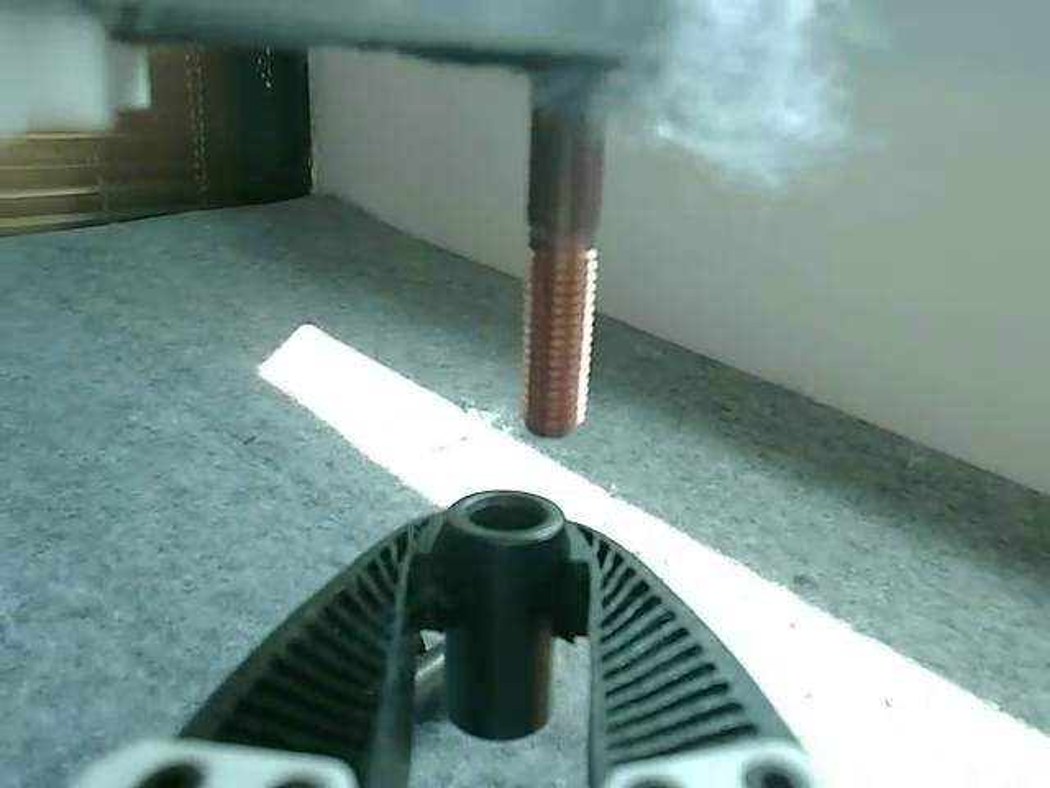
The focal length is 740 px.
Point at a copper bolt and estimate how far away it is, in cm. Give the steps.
Location: (566, 155)
Endpoints: (557, 436), (568, 109)
Span in pixels = sqrt((568 - 557)**2 + (436 - 109)**2) = 327 px
Actual span ~ 4.3 cm
Depth = focal length * actual span / span in pixels = 740 * 4.3 / 327 = 9.7 cm
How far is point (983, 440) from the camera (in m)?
0.433
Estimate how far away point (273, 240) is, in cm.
62.6
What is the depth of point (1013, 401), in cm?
41.7
